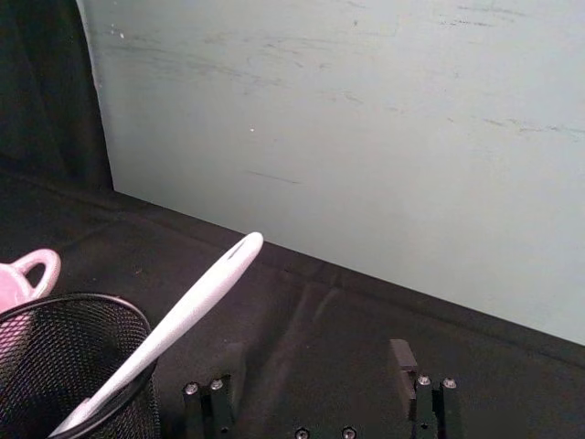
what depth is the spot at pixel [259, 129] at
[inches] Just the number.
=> 28.7
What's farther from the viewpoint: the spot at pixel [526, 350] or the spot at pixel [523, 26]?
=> spot at pixel [523, 26]
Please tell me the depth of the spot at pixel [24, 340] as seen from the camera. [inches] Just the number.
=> 7.5
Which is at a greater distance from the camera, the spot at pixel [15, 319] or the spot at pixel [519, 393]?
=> spot at pixel [519, 393]
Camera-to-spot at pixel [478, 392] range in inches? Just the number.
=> 11.3
